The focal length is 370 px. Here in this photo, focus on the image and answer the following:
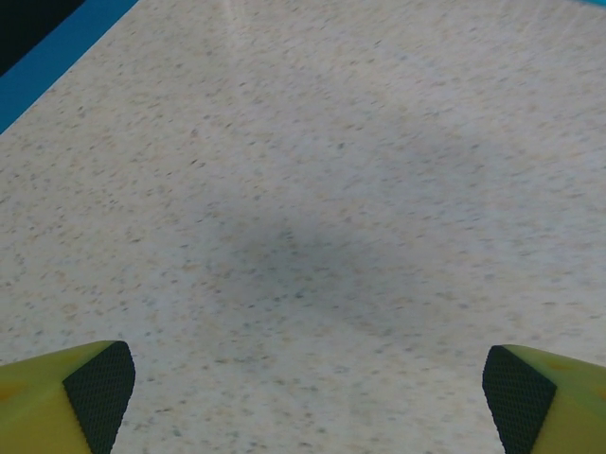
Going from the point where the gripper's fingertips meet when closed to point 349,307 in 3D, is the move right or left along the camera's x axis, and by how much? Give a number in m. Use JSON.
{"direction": "right", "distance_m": 0.025}

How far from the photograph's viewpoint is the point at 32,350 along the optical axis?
0.643 ft

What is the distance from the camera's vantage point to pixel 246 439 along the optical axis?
0.590 ft

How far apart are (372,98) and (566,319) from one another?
192mm

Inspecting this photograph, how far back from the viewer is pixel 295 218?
0.766 ft

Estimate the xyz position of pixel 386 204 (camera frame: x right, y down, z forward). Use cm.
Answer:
(5.4, -1.4, 23.9)

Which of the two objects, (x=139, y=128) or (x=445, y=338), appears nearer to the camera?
(x=445, y=338)

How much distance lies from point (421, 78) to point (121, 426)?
303 mm

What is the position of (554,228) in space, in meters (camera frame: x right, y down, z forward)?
(0.161, 0.001, 0.234)

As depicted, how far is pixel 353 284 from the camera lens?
21.5 cm

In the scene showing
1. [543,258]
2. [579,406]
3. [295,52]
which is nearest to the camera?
[579,406]

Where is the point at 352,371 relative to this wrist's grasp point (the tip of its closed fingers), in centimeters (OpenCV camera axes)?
(2.5, 4.2, 10.2)

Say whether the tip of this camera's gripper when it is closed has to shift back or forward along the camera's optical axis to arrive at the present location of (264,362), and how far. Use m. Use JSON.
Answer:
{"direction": "forward", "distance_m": 0.102}

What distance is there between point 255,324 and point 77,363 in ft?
0.435

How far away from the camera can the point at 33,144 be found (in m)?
0.255

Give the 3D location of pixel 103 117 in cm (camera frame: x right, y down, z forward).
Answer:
(-14.5, -7.9, 26.6)

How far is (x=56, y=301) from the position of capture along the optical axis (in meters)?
0.208

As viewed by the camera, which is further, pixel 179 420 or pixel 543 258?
pixel 543 258

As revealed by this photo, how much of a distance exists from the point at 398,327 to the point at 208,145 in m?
0.172

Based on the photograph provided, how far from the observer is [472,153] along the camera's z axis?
25.8 cm

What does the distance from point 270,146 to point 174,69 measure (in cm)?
10.8

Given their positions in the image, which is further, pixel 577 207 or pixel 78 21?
pixel 78 21

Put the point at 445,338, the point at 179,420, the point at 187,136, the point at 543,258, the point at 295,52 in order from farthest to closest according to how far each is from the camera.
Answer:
the point at 295,52 > the point at 187,136 > the point at 543,258 > the point at 445,338 > the point at 179,420

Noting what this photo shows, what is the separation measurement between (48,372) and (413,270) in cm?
18.8

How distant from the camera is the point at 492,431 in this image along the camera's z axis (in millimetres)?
183

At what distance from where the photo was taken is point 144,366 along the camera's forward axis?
0.635 ft

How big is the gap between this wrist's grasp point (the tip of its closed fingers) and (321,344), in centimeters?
11.2
